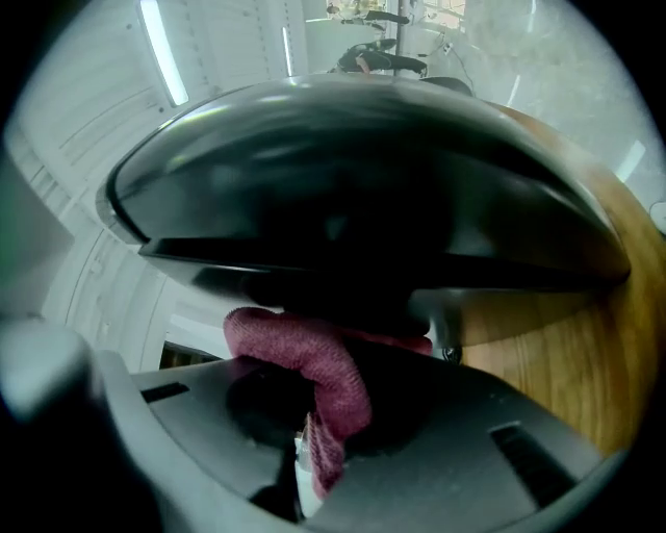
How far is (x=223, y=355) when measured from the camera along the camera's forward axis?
950mm
